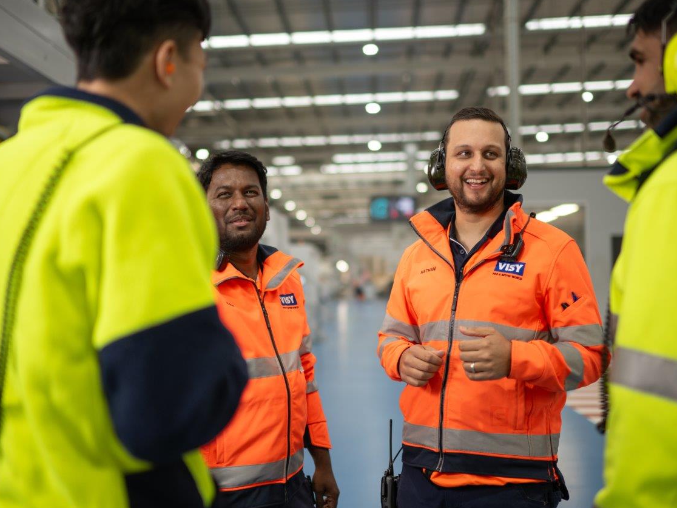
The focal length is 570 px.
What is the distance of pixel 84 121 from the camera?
0.85 m

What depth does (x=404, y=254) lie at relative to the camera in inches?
88.2

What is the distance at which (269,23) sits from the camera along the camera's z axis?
33.3ft

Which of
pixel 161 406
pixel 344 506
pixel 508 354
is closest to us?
pixel 161 406

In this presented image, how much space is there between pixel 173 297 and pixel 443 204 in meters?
1.61

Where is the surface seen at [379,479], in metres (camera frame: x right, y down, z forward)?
(0.33, 1.82, 4.58)

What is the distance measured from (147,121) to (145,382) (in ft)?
1.39

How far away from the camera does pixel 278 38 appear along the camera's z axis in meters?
10.5

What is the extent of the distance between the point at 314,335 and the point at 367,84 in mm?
5998

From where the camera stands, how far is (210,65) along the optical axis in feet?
39.9

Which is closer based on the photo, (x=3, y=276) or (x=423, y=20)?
(x=3, y=276)

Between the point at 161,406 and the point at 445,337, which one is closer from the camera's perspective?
the point at 161,406

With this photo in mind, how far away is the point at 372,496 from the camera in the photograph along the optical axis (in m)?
4.26

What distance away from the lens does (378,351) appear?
215cm

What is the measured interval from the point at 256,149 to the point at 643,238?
733 inches

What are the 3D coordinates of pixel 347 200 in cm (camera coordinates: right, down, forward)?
(48, -286, 3044)

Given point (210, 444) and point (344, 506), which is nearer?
point (210, 444)

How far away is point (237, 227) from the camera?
2.07 m

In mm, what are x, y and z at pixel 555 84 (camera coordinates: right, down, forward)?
(5103, -3995, 13240)

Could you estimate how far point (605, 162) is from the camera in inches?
781

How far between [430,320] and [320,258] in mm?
38018

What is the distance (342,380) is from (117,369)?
789cm

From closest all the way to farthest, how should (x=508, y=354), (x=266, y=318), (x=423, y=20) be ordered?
(x=508, y=354) → (x=266, y=318) → (x=423, y=20)
